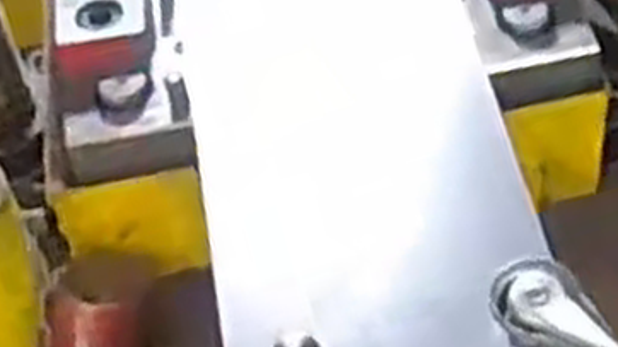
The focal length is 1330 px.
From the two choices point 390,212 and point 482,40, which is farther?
point 482,40

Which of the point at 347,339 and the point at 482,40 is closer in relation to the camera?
the point at 347,339

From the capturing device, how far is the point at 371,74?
1.812 feet

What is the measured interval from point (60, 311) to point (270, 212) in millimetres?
107

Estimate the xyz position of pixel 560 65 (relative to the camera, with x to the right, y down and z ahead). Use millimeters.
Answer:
(105, -45, 546)

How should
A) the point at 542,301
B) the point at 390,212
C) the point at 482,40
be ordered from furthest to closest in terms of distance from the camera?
the point at 482,40
the point at 390,212
the point at 542,301

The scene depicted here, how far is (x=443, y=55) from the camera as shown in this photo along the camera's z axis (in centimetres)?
55.0

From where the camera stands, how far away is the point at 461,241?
0.486m

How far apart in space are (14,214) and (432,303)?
16.8 centimetres

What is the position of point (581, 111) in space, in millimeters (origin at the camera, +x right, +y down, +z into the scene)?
(120, -27, 578)

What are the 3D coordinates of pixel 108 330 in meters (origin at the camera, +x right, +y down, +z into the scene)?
(-0.079, 0.062, 0.534)

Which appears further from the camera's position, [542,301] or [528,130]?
[528,130]

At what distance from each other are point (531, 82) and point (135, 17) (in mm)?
171

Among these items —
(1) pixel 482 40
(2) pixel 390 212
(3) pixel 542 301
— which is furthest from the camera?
(1) pixel 482 40

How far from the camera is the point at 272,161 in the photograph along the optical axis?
524mm

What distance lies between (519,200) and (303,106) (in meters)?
0.103

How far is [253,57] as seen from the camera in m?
0.566

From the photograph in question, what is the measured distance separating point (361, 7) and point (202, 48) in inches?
2.79

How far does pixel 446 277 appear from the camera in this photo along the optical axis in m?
0.479

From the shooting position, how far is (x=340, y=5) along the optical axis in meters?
0.580

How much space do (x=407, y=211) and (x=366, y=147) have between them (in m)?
0.037

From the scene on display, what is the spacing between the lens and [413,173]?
1.681ft

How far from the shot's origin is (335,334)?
469 mm
